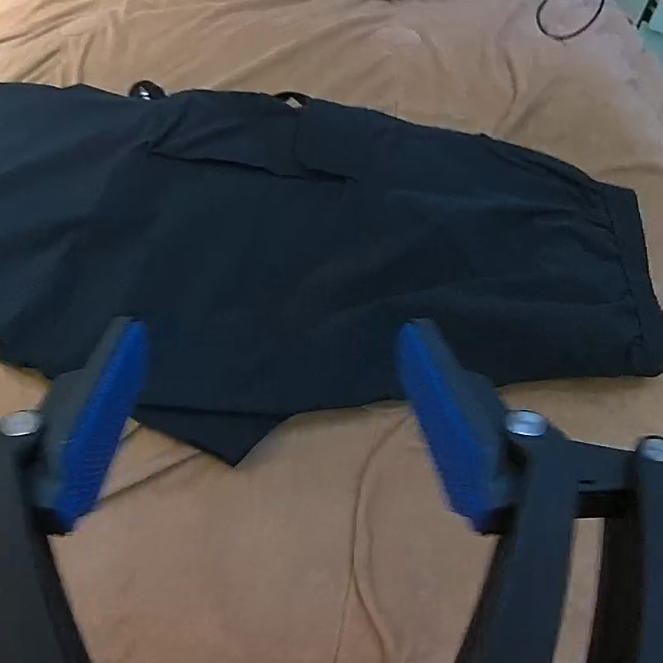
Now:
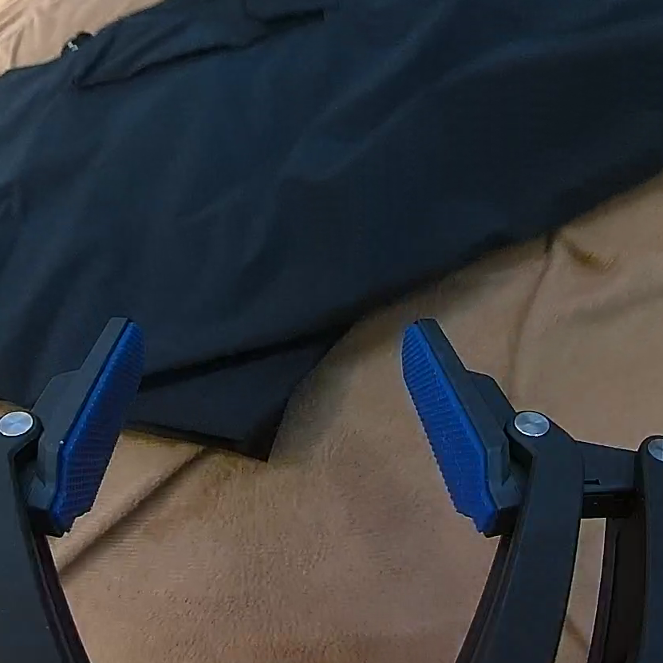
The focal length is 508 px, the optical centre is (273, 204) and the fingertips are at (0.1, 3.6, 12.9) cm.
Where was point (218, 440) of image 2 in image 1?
[207, 452]
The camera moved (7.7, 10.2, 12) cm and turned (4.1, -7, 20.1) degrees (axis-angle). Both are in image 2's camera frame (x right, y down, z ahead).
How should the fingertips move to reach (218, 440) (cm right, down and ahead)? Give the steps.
In image 1: (207, 452)
Lens distortion: large, but it has little effect on this depth
Corrected for the turn = (207, 452) rotated by (-4.1, 7, -20.1) degrees = (366, 496)
Shift in x = 366 − 218 = 148 px
Pixels from centre = 366 − 273 = 93 px
Depth = (focal length × move right − pixels from centre × move ahead) ÷ shift = (508 × 7.7 − 93 × 12) ÷ 148 = (3911.6 − 1116) ÷ 148 = 2795.6 ÷ 148 = 18.9 cm
Right of the camera ≈ -2.2 cm
Down from the camera ≈ 9.6 cm
From the fingertips = (right, down, depth) − fingertips = (-2.2, 9.6, 18.9) − (0.1, 3.6, 12.9) = (-2.3, 6.0, 6.0) cm
Is that point where the fingertips would close? no
